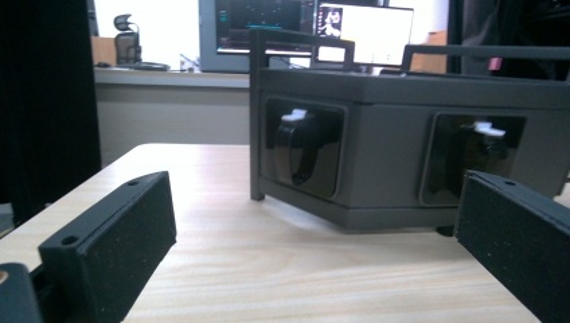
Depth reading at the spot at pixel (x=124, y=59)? The camera is 9.1 feet from the spot at pixel (x=124, y=59).
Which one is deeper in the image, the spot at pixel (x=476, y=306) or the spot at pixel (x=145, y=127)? The spot at pixel (x=145, y=127) is the farther one.
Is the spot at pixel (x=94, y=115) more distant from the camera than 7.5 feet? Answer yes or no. no
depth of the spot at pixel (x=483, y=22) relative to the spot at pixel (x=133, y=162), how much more 2.9 feet, approximately.
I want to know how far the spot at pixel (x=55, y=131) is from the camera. 4.1 feet or so.
